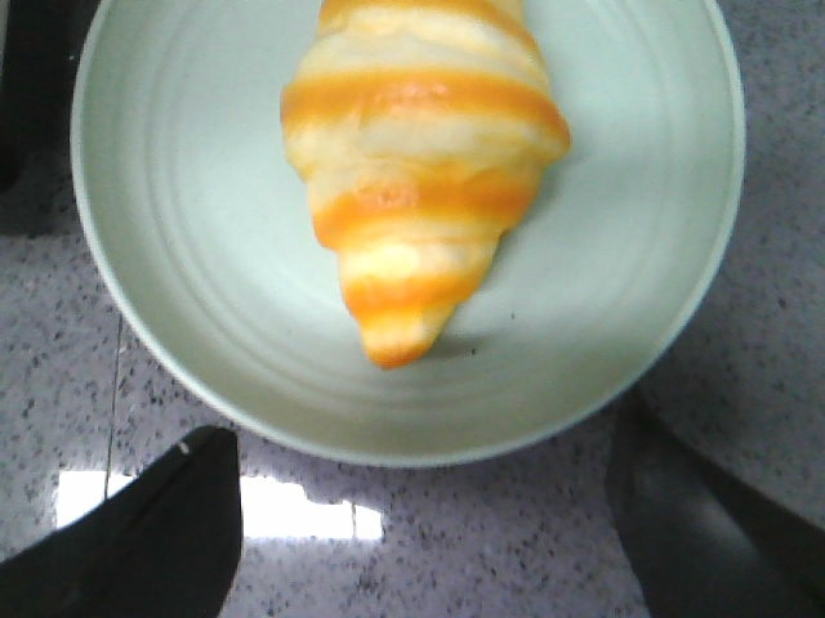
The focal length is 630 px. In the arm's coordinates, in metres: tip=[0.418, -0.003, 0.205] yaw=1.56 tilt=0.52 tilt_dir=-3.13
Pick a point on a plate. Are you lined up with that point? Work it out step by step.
Plate: pixel (215, 269)
Going straight down, the gripper lands at: (427, 443)
Gap right in the picture ≈ -0.066 m
Gap up in the picture ≈ 0.054 m
Picture right, in the arm's axes = (cos(yaw), sin(yaw)) = (cos(1.56), sin(1.56)) = (0.011, 1.000)
Picture up, in the arm's axes = (-sin(yaw), cos(yaw)) = (-1.000, 0.011)
Move = gap right × picture right + gap up × picture up = -0.066 × (0.011, 1.000) + 0.054 × (-1.000, 0.011) = (-0.055, -0.065) m
New position = tip + move = (0.418, -0.003) + (-0.055, -0.065) = (0.363, -0.068) m
Length of the move = √((-0.055)² + (-0.065)²) = 0.085 m
Lined up (within 0.02 m)? 0.085 ≥ 0.02, so no
